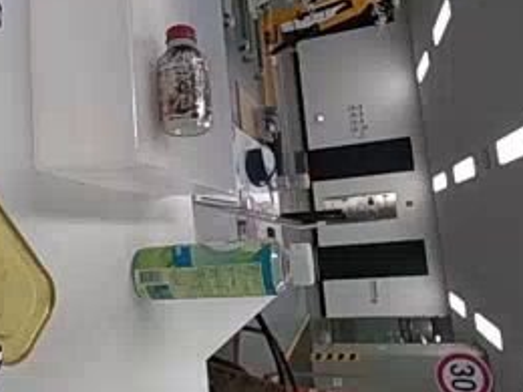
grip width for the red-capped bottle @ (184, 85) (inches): 2.5
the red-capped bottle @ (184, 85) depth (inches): 20.1
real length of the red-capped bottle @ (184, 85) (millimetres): 137
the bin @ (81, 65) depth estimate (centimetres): 33.3
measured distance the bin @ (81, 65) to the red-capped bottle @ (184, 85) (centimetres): 19.1
